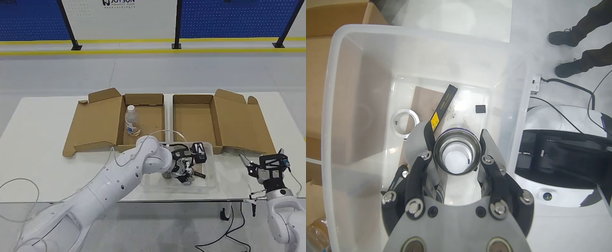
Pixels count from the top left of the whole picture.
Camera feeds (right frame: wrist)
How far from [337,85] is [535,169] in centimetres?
88.2

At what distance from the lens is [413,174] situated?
8.0 centimetres

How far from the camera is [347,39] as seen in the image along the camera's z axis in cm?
10.2

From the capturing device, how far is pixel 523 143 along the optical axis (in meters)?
0.680

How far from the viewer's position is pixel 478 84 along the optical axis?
19.5 cm

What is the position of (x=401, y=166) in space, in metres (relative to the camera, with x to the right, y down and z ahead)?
(-0.095, 0.060, 0.194)

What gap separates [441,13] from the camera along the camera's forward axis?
187 mm

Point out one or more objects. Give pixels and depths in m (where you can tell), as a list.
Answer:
- clear plastic bin (336, 95)
- metal ring (403, 122)
- small black block (481, 108): 0.198 m
- blue can (457, 155): 0.102 m

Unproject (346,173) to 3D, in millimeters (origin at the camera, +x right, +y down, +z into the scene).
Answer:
(-134, 51, 130)

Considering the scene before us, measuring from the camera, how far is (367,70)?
0.137 m

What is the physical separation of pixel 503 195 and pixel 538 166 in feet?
2.597

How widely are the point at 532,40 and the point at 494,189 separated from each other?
48.29 inches

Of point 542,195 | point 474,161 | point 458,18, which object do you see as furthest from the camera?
point 542,195

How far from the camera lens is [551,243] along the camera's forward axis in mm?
976

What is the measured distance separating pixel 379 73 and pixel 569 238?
1924 millimetres

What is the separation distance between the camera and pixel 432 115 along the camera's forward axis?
0.193m

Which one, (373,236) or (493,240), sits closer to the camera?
(493,240)

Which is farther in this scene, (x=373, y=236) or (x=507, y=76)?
(x=373, y=236)
